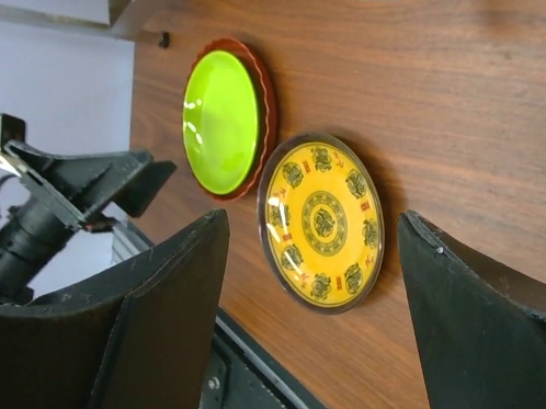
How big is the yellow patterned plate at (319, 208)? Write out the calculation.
Physical size ≈ 14.7 cm
Edge pixels: (310, 133), (331, 312)
Size in the image = √((331 - 310)² + (312 - 133)²) = 180 px
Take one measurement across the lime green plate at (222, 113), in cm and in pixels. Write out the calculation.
Physical size ≈ 15.1 cm
Edge pixels: (220, 50), (220, 194)
Size in the image = 194 - 50 = 144 px
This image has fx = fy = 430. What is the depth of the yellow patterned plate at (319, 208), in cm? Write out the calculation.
Depth = focal length · physical size / size in the image = 430 · 14.7 / 180 = 35.1 cm
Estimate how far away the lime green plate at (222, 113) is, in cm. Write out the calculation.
Depth = focal length · physical size / size in the image = 430 · 15.1 / 144 = 45.1 cm
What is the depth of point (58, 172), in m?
0.39
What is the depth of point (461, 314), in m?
0.09
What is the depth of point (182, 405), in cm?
10.2
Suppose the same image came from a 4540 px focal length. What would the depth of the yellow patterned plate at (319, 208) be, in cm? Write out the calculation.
Depth = focal length · physical size / size in the image = 4540 · 14.7 / 180 = 370.8 cm
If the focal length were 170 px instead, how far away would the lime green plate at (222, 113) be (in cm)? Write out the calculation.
Depth = focal length · physical size / size in the image = 170 · 15.1 / 144 = 17.8 cm
